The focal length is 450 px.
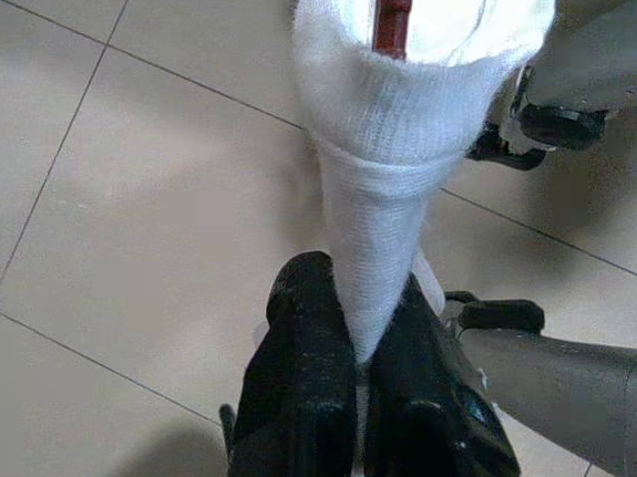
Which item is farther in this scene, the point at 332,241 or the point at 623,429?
the point at 623,429

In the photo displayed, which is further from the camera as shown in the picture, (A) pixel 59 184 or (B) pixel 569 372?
(A) pixel 59 184

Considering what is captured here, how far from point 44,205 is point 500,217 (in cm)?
79.8

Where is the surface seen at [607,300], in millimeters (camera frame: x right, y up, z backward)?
(470, -101, -740)

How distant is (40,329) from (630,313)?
3.310 ft

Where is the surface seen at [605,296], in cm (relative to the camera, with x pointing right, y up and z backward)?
(46.7, -9.4, -74.1)

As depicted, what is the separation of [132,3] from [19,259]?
50.8 centimetres

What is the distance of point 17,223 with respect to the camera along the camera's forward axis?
806 mm

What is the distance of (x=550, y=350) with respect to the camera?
1.200 ft

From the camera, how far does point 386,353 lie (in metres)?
0.063

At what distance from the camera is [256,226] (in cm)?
77.3

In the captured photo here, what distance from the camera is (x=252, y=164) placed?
0.779 metres

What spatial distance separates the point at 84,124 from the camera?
0.805 metres

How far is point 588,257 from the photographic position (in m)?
0.743

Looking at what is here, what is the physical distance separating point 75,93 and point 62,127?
2.64 inches

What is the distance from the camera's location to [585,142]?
455 mm

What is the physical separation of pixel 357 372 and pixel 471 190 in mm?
736

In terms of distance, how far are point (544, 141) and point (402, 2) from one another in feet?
1.605

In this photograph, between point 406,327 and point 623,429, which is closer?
point 406,327

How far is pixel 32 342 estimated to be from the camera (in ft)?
2.608

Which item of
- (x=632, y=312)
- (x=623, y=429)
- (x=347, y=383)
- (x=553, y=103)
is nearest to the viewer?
(x=347, y=383)

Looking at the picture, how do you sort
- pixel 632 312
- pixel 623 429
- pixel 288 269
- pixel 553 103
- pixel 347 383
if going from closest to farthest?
1. pixel 347 383
2. pixel 288 269
3. pixel 623 429
4. pixel 553 103
5. pixel 632 312

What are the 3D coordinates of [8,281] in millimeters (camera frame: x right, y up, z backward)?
(-564, -79, -800)
